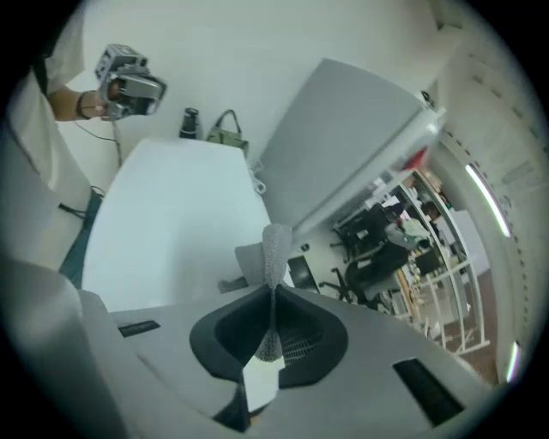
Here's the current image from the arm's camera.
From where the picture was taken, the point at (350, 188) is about 50 cm away.
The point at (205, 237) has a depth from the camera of 20 cm.
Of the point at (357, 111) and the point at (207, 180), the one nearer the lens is the point at (207, 180).
